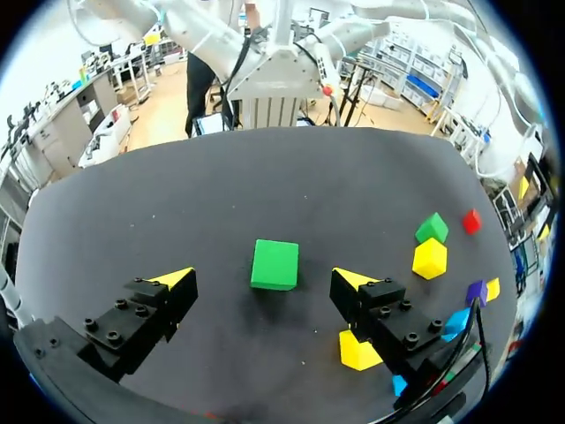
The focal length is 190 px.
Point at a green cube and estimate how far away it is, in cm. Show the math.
Position in the image: (275, 260)
Edges: (253, 263), (297, 268)
Apparent span = sqrt((297 - 253)**2 + (268 - 263)**2) = 44 px
True span ~ 2.9 cm
Distance = focal length * true span / apparent span = 190 * 2.9 / 44 = 12.5 cm
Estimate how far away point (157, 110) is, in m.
1.696
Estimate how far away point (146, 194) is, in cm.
17.3
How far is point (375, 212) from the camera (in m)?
0.186
